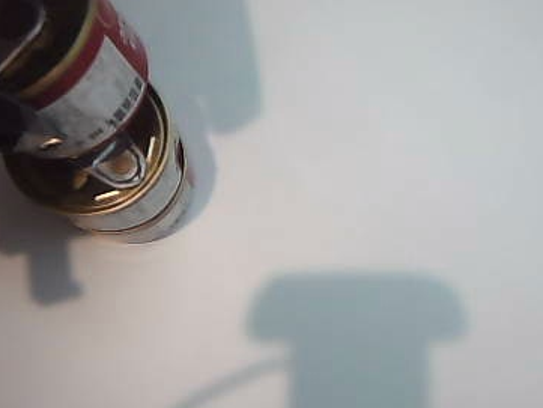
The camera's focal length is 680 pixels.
Estimate the camera's range to the point at (521,282). (Unit: inches)
=> 11.6 inches
Estimate the camera's range to the point at (366,223). (Unit: inches)
=> 11.7 inches
Estimate the camera's range to the point at (206,142). (Unit: inches)
=> 11.9 inches
Estimate the camera's range to the point at (128,374). (Unit: inches)
=> 11.2 inches
Estimate the camera's range to the point at (397,35). (Unit: inches)
=> 12.3 inches
Estimate the camera's range to the point at (291,265). (Unit: inches)
=> 11.6 inches
What's the depth of the point at (525,202) in this frame in inches?
=> 11.8 inches
